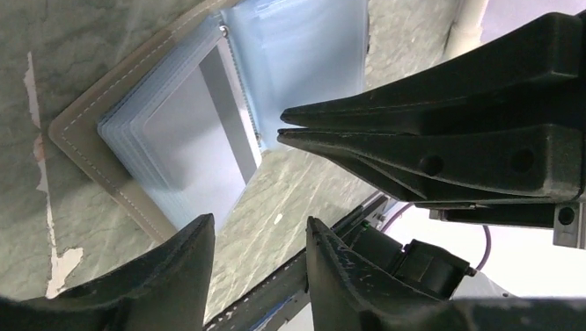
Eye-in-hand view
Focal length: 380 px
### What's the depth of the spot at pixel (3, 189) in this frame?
Looks like 12.0 cm.

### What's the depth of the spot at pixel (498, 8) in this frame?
Looks like 60.0 cm.

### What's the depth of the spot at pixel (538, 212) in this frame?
Looks like 15.2 cm.

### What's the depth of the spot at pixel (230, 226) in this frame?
Looks like 25.4 cm.

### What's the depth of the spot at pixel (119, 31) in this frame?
Looks like 13.0 cm.

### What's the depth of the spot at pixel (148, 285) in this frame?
Looks like 7.8 cm.

